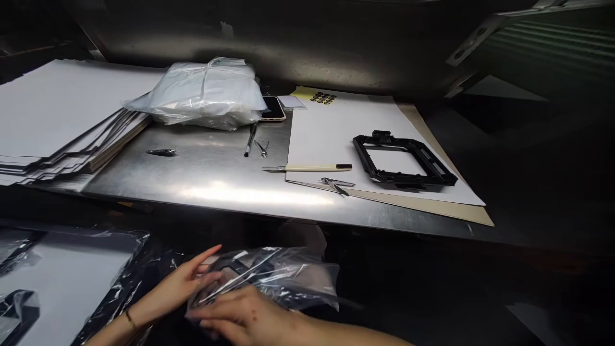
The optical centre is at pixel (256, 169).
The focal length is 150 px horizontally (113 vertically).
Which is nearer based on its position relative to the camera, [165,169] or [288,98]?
[165,169]

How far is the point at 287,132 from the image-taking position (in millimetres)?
354

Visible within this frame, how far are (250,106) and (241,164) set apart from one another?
0.540ft

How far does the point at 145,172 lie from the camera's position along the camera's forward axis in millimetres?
266

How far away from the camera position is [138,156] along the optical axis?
29.0cm

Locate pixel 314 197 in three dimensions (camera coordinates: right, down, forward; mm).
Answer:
(93, 60, 244)

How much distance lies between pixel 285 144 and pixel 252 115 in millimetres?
113

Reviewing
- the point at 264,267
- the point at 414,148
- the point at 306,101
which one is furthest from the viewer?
the point at 306,101

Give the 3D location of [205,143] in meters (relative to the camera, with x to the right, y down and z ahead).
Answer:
(-0.111, -0.074, 0.326)

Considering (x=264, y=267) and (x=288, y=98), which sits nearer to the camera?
(x=264, y=267)

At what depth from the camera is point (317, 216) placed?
0.23 meters

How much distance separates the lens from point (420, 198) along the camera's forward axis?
0.827 ft

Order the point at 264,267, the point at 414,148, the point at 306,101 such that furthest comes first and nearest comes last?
the point at 306,101 > the point at 414,148 > the point at 264,267

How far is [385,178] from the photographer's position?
0.819ft

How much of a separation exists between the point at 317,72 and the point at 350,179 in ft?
1.57

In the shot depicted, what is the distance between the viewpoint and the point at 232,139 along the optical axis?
13.28 inches

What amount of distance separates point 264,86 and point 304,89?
13.5 cm

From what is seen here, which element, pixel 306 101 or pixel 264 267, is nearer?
pixel 264 267

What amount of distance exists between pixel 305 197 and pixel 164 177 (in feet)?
0.78

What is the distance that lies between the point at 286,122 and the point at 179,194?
321 millimetres

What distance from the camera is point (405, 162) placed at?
0.984ft

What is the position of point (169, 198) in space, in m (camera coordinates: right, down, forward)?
(-0.135, 0.058, 0.232)

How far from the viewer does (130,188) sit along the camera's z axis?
0.24m
